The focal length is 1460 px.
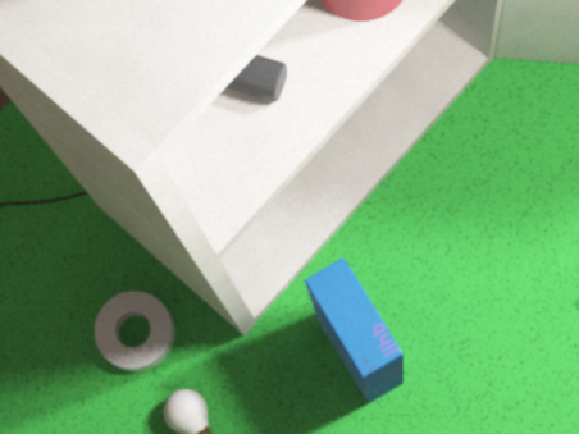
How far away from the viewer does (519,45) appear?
4.240 feet

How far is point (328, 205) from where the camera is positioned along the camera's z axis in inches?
50.95

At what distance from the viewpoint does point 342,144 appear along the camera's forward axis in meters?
1.307

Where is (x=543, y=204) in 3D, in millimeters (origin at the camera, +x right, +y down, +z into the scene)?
(224, -11, 1296)

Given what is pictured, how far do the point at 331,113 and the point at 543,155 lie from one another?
33.1 centimetres

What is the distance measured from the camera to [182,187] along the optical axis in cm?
103.6

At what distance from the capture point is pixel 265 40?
2.605ft

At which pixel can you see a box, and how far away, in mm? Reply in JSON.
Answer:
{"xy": [356, 330], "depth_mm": 1110}

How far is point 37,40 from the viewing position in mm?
791

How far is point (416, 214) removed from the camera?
4.273 ft

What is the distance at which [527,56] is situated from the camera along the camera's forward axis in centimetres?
131.8

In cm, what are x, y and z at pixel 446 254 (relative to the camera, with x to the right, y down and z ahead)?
(13.8, 3.3, 129.2)

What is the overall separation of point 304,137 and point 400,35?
0.337 ft

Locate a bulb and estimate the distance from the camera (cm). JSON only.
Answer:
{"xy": [190, 417], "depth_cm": 123.9}
